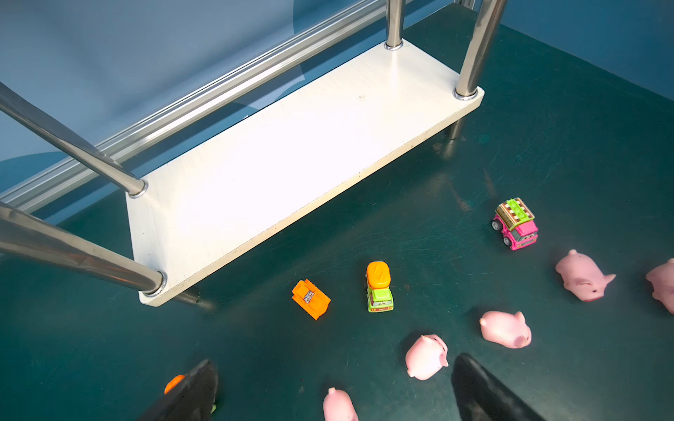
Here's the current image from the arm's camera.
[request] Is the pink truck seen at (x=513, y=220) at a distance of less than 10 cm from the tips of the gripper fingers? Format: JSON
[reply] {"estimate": false}
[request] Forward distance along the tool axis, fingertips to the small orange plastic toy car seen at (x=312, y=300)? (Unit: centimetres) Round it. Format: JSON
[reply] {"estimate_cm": 15}
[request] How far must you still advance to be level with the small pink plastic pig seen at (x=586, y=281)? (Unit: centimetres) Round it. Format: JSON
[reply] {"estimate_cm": 13}
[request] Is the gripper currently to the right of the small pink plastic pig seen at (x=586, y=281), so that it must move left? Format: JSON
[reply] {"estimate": false}
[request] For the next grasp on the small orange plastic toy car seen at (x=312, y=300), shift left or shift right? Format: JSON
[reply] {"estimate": "left"}
